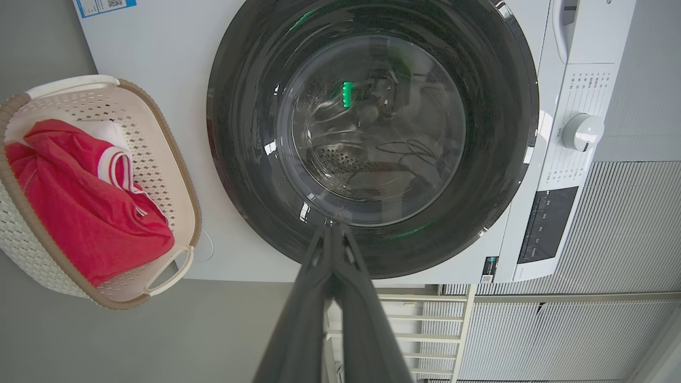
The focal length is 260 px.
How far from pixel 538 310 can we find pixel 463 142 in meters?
1.476

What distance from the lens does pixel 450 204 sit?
39.1cm

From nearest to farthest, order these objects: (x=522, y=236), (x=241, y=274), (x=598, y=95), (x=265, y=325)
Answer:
(x=598, y=95), (x=522, y=236), (x=241, y=274), (x=265, y=325)

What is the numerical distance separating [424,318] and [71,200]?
174.5cm

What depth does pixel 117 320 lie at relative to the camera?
16.96 inches

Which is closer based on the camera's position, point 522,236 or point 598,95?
point 598,95

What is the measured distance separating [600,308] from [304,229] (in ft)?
5.654

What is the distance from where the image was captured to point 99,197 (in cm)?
29.4

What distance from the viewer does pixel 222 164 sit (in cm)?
38.9

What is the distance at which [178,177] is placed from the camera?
43.8cm

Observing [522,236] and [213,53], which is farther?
[522,236]

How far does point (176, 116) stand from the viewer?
407 millimetres

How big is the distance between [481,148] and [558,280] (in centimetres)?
134.3

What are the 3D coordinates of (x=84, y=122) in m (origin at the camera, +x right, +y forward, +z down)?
(-0.366, 0.358, -0.092)

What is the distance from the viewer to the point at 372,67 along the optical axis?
1.188ft

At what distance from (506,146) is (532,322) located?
1534 mm

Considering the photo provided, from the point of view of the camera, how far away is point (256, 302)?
3.085 feet

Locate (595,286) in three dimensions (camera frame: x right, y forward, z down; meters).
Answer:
(1.260, 1.210, 0.496)

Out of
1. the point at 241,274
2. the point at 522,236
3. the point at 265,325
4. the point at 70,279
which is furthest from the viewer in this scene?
the point at 265,325

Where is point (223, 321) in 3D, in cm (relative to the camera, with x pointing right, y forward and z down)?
(-33.5, 74.4, 39.4)

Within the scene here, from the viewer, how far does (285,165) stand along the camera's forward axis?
42.6 cm

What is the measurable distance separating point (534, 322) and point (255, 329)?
4.729ft

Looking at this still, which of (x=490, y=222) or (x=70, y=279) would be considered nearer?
(x=70, y=279)
